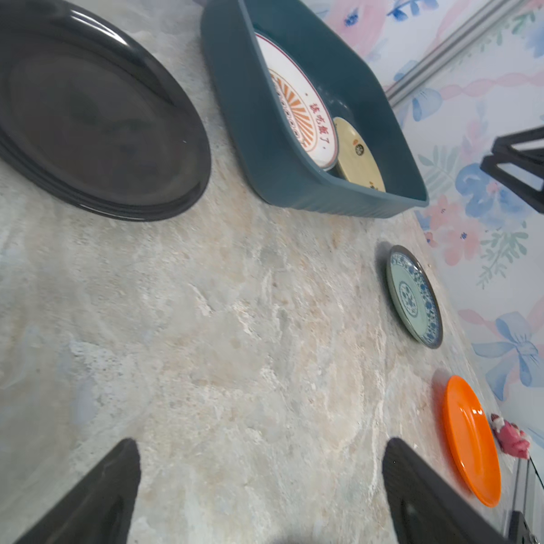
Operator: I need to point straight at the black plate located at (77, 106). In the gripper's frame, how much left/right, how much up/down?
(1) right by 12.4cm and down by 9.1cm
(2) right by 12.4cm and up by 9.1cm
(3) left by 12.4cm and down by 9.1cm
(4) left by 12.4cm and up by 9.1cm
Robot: (4) left by 12.4cm and up by 9.1cm
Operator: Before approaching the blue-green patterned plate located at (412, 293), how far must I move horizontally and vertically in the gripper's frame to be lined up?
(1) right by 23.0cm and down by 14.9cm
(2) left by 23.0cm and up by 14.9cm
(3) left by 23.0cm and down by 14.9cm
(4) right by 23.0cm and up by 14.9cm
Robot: (1) right by 23.0cm and down by 14.9cm
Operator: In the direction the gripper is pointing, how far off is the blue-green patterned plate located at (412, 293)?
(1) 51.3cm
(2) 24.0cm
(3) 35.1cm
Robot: (3) 35.1cm
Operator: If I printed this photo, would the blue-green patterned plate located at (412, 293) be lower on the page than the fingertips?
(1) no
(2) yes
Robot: (1) no
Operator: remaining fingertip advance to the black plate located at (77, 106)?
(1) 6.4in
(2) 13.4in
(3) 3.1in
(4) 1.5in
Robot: (1) 6.4in
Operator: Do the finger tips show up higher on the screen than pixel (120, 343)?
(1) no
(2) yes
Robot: (1) no
